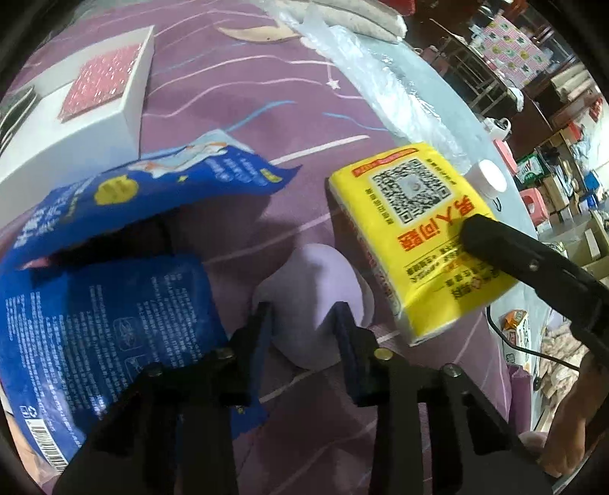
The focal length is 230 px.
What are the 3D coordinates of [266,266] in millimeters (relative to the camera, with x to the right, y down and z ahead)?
(-17, 8, 116)

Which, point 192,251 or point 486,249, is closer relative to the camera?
point 486,249

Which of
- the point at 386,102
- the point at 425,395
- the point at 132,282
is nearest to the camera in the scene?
the point at 425,395

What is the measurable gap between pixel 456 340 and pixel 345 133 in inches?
6.38

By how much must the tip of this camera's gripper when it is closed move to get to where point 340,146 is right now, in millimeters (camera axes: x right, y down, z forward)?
(25, -100, 3)

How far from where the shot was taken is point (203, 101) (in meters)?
0.130

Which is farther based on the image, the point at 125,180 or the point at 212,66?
the point at 212,66

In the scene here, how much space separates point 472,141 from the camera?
1.533 ft

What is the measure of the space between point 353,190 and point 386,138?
146 mm

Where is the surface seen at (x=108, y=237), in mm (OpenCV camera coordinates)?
(-97, -7, 88)

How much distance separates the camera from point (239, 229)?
114mm

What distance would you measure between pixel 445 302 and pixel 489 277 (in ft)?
0.082

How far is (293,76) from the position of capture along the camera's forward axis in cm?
16.2

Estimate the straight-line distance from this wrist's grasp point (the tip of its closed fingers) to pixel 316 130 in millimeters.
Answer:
111

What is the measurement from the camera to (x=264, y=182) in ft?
0.260

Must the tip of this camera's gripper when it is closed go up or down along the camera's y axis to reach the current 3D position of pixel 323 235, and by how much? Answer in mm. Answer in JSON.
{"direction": "up", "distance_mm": 43}

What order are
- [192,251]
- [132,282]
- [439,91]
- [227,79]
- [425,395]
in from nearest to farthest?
[425,395] → [132,282] → [192,251] → [227,79] → [439,91]

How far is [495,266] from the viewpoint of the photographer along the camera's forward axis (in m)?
0.075

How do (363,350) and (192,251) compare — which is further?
(192,251)

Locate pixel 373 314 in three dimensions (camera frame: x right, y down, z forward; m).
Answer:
(0.041, 0.035, 0.124)

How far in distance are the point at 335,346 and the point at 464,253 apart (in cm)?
7.8

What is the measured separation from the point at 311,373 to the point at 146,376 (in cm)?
8.0

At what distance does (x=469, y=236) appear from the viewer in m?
0.084

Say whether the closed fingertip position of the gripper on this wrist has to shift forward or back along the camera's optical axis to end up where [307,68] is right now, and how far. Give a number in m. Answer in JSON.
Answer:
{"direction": "forward", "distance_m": 0.046}

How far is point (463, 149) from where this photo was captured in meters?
0.419

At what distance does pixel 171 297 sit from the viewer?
0.092m

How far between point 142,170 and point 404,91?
1.417ft
